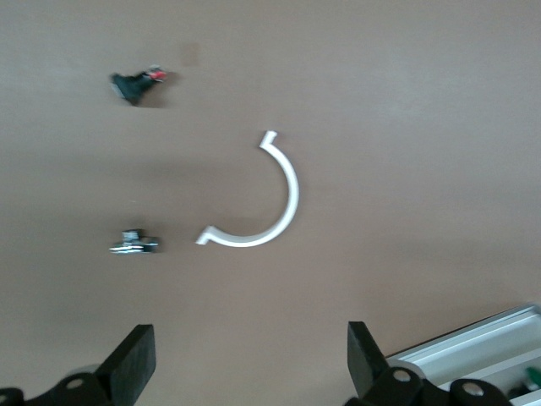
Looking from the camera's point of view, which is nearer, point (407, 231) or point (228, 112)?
point (228, 112)

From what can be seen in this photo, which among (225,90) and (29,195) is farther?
(29,195)

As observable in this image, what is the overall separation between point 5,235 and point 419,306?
0.657m

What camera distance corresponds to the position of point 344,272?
514mm

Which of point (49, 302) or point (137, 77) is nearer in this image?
point (137, 77)

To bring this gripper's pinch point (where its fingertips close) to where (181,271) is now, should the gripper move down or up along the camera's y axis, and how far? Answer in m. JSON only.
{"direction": "down", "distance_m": 0.038}

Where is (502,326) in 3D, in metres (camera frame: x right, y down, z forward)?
(0.363, 0.190, 0.513)

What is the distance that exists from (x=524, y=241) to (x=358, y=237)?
10.17 inches

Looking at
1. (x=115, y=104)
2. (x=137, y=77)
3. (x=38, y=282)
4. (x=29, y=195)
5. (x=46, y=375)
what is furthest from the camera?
(x=46, y=375)

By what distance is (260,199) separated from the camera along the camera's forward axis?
483mm

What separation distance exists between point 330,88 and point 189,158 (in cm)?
21.9

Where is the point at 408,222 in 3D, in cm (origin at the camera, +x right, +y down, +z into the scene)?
(20.5, 2.4, 49.4)

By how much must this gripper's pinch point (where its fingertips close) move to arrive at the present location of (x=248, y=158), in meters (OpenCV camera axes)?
(-0.024, -0.131, 0.304)

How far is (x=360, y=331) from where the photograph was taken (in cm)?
13.5

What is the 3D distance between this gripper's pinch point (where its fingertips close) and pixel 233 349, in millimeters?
427

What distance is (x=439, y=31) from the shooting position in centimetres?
42.8

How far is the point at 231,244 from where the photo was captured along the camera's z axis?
477 mm

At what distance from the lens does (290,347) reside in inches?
21.55

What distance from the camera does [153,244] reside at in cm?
49.3

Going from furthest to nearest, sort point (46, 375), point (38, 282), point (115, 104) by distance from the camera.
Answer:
point (46, 375) > point (38, 282) > point (115, 104)

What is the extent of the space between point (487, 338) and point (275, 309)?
1.116 feet

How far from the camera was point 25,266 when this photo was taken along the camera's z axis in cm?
50.6

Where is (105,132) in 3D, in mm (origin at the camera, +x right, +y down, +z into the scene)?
(-236, -104, 457)

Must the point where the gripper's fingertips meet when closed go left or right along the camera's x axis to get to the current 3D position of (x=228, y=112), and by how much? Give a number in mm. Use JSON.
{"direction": "left", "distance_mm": 51}

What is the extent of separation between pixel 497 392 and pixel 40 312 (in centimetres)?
62.9

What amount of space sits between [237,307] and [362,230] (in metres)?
0.233

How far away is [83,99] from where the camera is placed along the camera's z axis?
44.6cm
